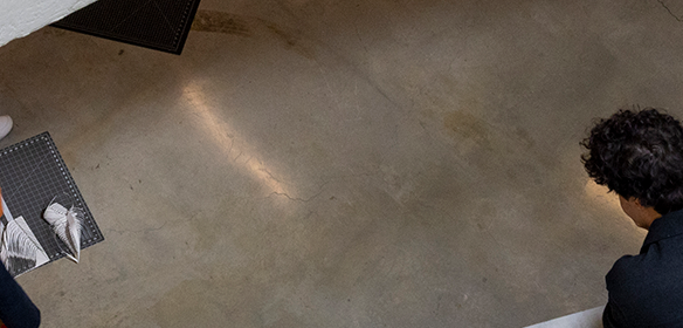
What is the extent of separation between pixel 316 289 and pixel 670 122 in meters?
2.01

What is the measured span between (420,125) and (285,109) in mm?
528

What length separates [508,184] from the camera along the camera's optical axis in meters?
4.75

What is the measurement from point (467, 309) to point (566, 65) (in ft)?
3.76

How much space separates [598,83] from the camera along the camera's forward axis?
498cm

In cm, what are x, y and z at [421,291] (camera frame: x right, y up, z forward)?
(29, -46, 452)

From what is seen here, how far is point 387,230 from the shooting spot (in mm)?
4617

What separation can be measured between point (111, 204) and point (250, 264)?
581 millimetres

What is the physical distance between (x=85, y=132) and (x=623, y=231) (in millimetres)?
2080

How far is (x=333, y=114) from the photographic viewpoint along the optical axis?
191 inches

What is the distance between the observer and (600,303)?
4496 mm

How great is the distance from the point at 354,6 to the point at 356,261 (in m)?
1.15

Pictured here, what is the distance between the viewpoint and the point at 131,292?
4.45 metres

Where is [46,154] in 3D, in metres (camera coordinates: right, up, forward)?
(-1.14, 0.04, 4.69)

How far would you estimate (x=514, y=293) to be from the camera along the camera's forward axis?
4.54 m

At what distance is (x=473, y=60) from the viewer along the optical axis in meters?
5.01

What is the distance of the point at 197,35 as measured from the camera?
197 inches

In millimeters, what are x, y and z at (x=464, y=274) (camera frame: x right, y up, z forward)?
(450, -407, 4563)
